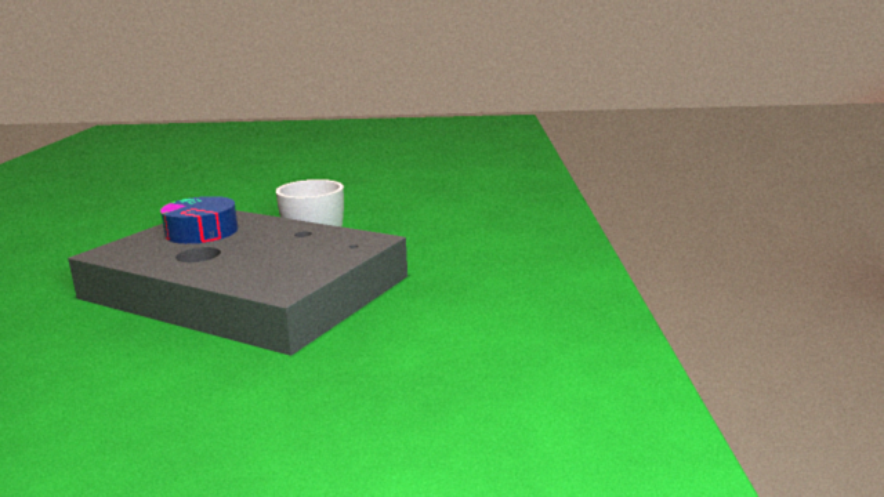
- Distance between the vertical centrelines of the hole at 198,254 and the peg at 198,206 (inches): 2
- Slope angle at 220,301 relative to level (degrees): 89
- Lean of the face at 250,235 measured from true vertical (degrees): 90
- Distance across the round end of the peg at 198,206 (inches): 2
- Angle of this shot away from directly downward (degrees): 70
